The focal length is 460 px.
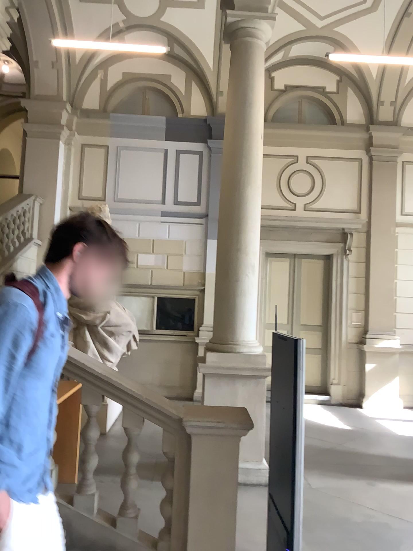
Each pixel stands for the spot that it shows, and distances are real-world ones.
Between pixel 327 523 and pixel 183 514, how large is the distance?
206 centimetres

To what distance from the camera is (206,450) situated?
2.84 metres

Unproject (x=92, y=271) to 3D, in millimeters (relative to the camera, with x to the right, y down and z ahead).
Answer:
(-365, 5, 1482)

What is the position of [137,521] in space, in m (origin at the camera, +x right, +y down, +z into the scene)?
(-0.61, 2.27, 4.14)

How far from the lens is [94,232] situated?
1.47 meters

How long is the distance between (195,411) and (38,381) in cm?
173

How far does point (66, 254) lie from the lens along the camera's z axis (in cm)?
143

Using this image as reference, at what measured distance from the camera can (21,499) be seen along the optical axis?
1.41 m

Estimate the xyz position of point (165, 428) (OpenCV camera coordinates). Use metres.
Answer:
(-0.26, 1.01, 2.93)

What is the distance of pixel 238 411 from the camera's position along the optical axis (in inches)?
117

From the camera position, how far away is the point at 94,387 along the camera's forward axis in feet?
9.55

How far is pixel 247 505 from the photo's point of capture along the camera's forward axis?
14.1 feet

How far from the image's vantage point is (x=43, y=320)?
1355mm

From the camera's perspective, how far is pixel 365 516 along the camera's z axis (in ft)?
14.2
